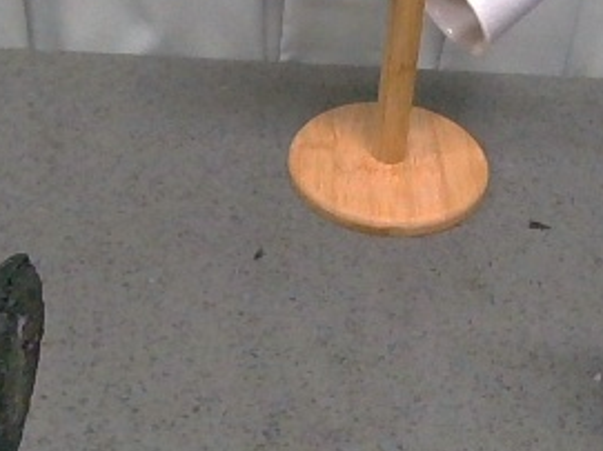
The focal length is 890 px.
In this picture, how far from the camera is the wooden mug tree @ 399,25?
49.9cm

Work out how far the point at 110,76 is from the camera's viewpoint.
65.3cm

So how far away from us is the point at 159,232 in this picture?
52.5cm

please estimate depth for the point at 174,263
50.6cm

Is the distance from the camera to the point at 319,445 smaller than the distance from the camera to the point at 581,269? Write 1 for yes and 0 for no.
1

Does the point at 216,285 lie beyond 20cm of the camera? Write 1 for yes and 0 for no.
1

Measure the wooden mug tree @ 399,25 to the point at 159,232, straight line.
18.4cm

